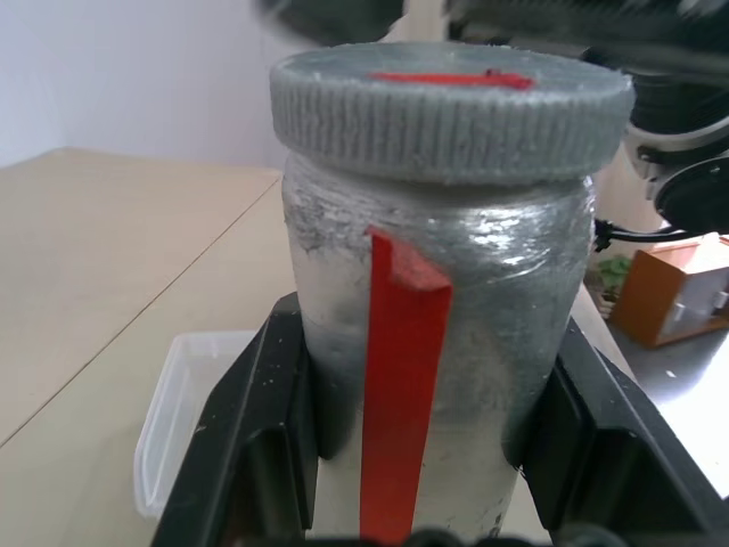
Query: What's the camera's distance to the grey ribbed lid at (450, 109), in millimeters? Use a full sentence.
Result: The grey ribbed lid at (450, 109) sits 49 mm from the camera.
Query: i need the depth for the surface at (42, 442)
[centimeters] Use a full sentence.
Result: The estimated depth of the surface at (42, 442) from the camera is 25 cm.
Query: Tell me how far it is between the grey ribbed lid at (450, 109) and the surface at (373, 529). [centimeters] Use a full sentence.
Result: A string stretched from the grey ribbed lid at (450, 109) to the surface at (373, 529) would measure 7 cm.
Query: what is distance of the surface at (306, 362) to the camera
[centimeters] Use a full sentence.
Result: Looking through the camera, the surface at (306, 362) is about 7 cm away.
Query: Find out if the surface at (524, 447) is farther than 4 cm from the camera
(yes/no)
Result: yes
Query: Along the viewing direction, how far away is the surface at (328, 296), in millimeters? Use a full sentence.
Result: Looking through the camera, the surface at (328, 296) is about 60 mm away.
